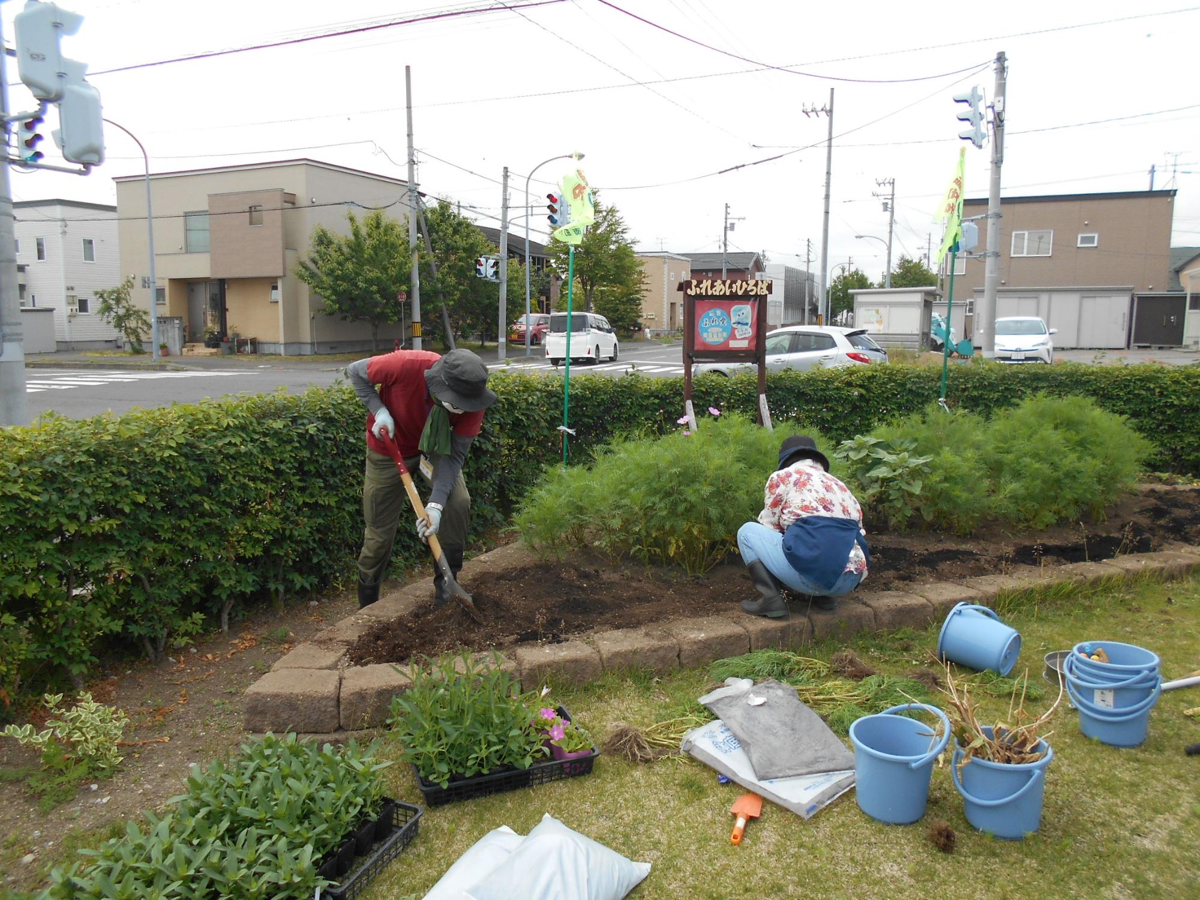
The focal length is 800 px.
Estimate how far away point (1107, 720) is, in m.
3.20
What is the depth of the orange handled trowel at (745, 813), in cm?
282.1
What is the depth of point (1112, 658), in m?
3.31
